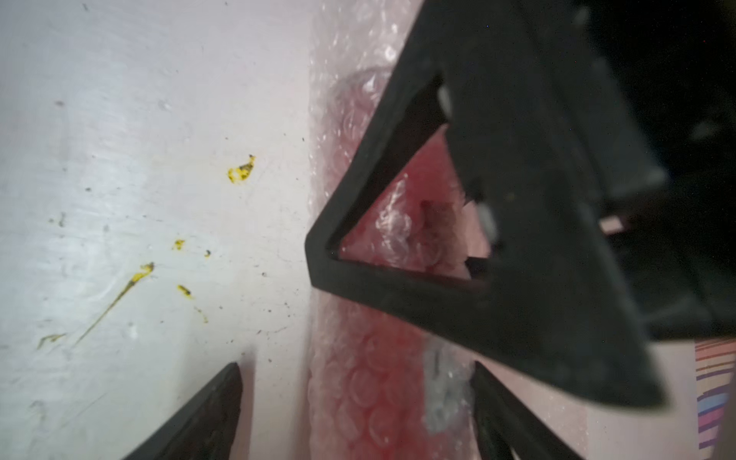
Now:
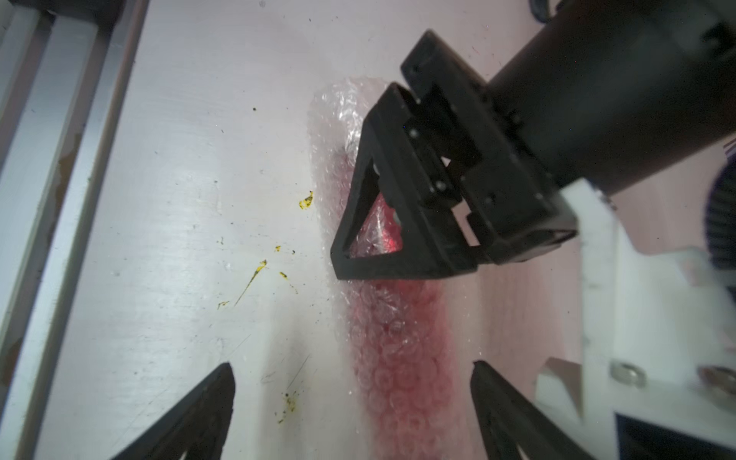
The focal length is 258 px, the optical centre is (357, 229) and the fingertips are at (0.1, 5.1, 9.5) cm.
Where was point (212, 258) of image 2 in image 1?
[36, 252]
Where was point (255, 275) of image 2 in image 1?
[128, 288]
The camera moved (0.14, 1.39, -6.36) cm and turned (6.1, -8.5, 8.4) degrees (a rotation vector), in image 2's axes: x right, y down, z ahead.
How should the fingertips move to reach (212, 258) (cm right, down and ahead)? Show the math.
Match in image 1: (36, 252)
Lens distortion: small
Without the rotation = (36, 252) rotated by (-6.1, 8.5, -8.4) degrees = (121, 313)
Shift in x = 121 − 212 = -91 px
Pixels from centre = 121 − 357 = -236 px
Depth = (focal length × move right − pixels from centre × move ahead) ÷ shift = (258 × 0.14 − (-236) × (-6.36)) ÷ (-91) = (36.12 − 1500.96) ÷ (-91) = -1464.84 ÷ (-91) = 16.1 cm
Right of the camera ≈ -9.1 cm
Down from the camera ≈ 1.6 cm
Offset = (right, down, depth) − fingertips = (-9.1, 1.6, 16.1) − (0.1, 5.1, 9.5) = (-9.2, -3.5, 6.6) cm
Would closing now pinch that exact spot? no
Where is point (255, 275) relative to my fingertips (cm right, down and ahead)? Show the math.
Match in image 1: (128, 288)
Lens distortion: small
Without the rotation = (128, 288) rotated by (-6.1, 8.5, -8.4) degrees = (194, 338)
Shift in y = 338 − 275 = 63 px
Pixels from centre = 338 − 229 = 109 px
Depth = (focal length × move down − pixels from centre × move ahead) ÷ shift = (258 × 1.39 − 109 × (-6.36)) ÷ 63 = (358.62 − (-693.24)) ÷ 63 = 1051.86 ÷ 63 = 16.7 cm
Right of the camera ≈ -6.6 cm
Down from the camera ≈ 2.7 cm
Offset = (right, down, depth) − fingertips = (-6.6, 2.7, 16.7) − (0.1, 5.1, 9.5) = (-6.7, -2.4, 7.2) cm
Would closing now pinch that exact spot? no
